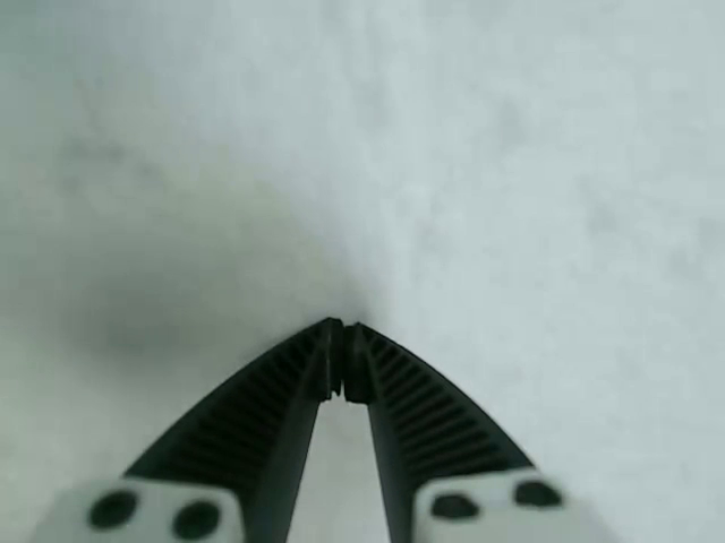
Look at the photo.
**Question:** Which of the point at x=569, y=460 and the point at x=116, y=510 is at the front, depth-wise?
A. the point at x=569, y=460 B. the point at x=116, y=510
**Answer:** B. the point at x=116, y=510

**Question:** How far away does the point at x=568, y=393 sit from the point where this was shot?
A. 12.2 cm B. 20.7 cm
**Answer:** A. 12.2 cm

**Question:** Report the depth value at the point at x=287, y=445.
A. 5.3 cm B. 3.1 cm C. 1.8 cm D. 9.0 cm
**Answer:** D. 9.0 cm

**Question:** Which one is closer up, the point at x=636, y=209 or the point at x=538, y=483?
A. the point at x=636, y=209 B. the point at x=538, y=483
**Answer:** B. the point at x=538, y=483

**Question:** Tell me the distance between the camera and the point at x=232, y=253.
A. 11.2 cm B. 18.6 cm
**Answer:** A. 11.2 cm

